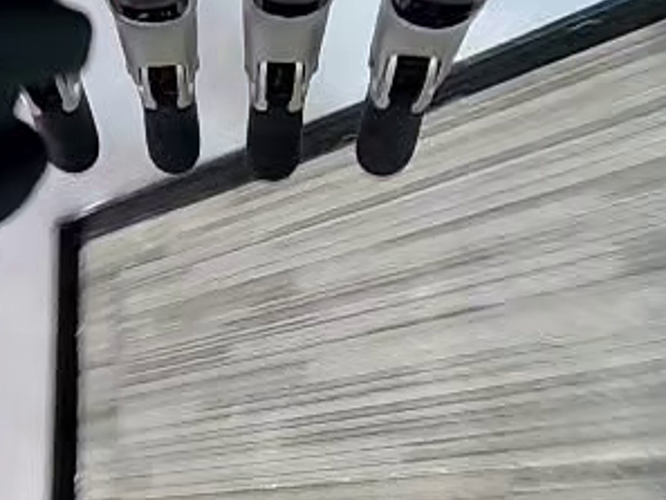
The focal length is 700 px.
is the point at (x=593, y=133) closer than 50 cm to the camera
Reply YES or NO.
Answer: NO
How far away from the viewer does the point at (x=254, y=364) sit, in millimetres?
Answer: 833 mm from the camera.
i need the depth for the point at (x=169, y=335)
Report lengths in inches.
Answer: I'd estimate 35.7 in.
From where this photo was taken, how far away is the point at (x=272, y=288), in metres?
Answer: Approximately 0.862 m.
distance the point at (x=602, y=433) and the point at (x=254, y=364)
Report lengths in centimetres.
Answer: Best guess: 37.1 cm.
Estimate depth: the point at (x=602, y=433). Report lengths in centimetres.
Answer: The camera is 65.0 cm from the point at (x=602, y=433).
